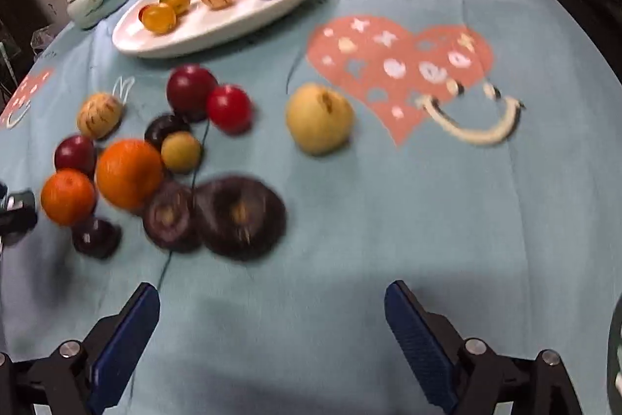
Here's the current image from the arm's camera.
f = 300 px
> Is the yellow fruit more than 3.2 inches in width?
no
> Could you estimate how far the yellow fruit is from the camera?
approximately 6 inches
